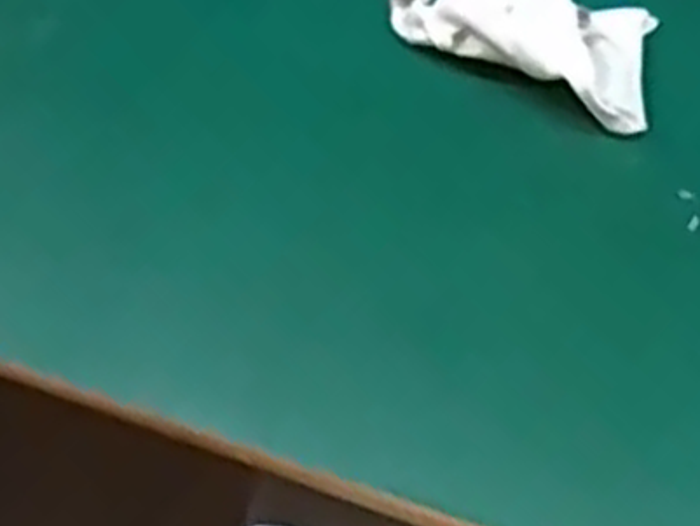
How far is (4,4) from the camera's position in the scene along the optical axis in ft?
2.364

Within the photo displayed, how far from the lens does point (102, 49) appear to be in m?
0.723

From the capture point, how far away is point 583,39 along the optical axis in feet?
1.818

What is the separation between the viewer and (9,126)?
2.360 feet

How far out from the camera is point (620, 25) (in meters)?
0.581

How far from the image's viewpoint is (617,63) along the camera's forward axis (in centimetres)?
55.8

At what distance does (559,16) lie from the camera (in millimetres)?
558

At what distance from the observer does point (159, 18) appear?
726mm

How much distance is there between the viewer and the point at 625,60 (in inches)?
22.05
